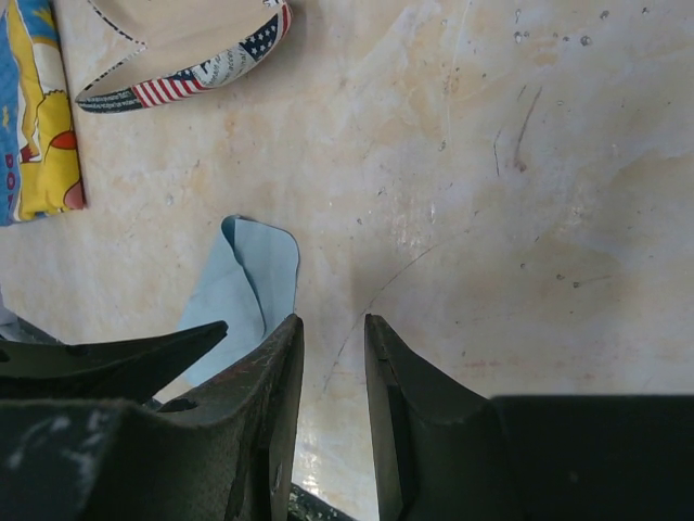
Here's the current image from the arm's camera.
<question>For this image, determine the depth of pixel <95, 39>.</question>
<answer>32.8 centimetres</answer>
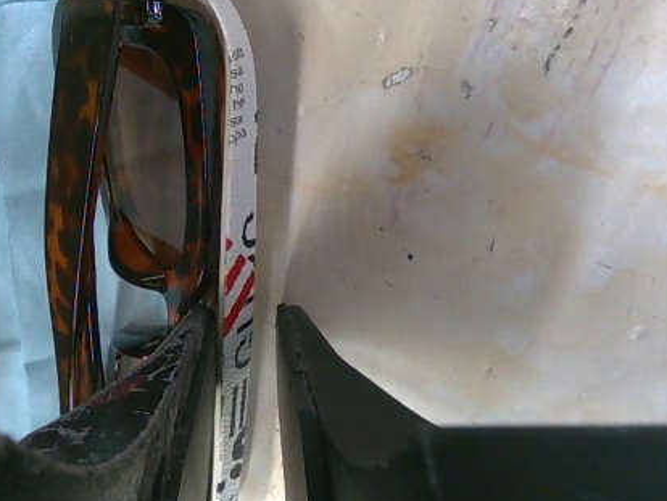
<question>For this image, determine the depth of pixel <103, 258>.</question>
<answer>13.7 centimetres</answer>
